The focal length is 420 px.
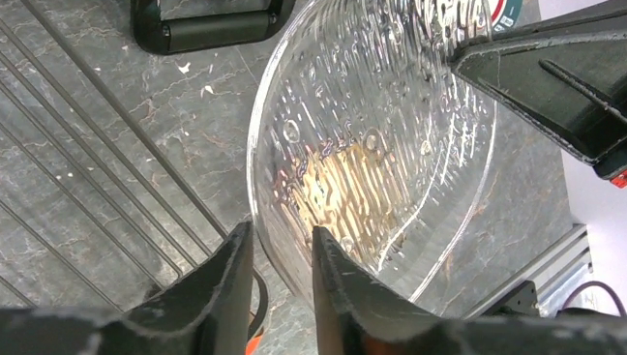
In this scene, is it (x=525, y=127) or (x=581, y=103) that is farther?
(x=525, y=127)

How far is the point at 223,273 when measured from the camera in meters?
0.10

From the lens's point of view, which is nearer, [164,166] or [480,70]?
[480,70]

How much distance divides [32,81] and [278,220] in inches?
8.52

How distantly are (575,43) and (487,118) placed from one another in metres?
0.06

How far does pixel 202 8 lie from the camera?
337 mm

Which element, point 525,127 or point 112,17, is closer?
point 112,17

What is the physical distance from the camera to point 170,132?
32.1cm

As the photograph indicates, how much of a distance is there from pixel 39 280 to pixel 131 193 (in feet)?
0.27

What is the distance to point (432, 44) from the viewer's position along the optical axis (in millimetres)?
189

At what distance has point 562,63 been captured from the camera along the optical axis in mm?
186

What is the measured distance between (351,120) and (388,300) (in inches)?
4.42

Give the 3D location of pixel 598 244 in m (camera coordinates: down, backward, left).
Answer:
(0.116, -0.750, -0.494)

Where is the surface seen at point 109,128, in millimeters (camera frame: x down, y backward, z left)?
(-36, -294, 148)

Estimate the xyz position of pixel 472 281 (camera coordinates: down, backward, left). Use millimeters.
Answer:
(135, -554, -206)

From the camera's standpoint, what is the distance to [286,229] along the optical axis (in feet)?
0.54

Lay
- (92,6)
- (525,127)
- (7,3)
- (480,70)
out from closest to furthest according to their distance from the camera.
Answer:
(480,70) → (7,3) → (92,6) → (525,127)

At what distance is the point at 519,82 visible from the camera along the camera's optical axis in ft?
0.63

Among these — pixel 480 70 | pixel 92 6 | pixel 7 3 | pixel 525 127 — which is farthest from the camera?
pixel 525 127

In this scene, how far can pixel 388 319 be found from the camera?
72 mm

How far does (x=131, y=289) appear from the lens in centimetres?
30.0

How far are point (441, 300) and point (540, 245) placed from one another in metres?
0.25
